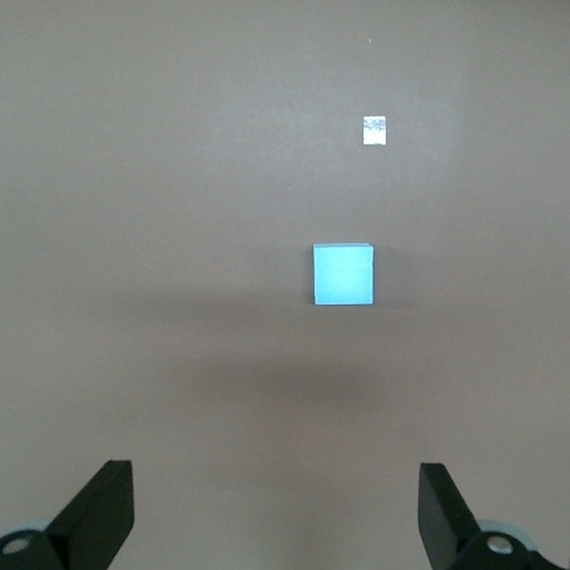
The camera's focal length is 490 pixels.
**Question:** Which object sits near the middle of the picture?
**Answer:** It is a light blue cube-shaped block.

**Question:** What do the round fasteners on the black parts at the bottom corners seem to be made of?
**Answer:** Shiny metal

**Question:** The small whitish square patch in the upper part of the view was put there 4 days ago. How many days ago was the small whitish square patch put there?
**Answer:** 4 days

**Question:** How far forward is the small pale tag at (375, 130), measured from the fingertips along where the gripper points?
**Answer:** 39.0 centimetres

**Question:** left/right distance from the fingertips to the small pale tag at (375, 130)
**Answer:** right by 8.3 centimetres

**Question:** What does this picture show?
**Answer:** A light blue cube and a small whitish square patch lie on a plain grey-brown surface, with two black gripper fingers at the bottom corners.

